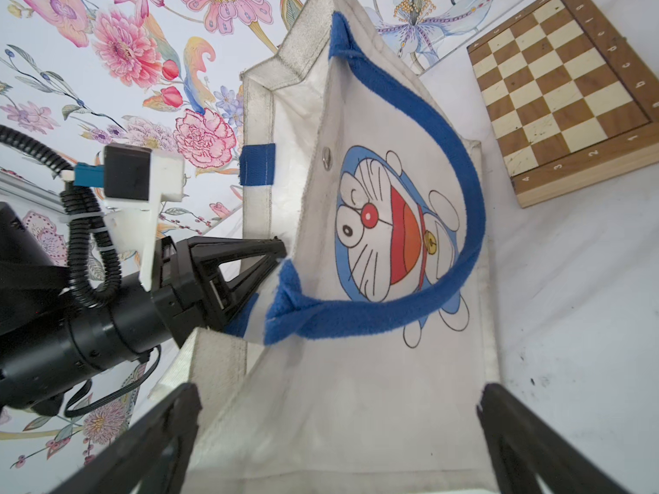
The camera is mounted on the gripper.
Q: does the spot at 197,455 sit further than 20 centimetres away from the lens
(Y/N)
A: N.
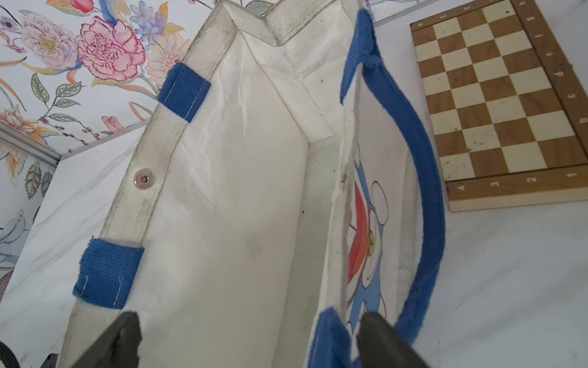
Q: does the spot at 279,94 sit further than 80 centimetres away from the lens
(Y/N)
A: N.
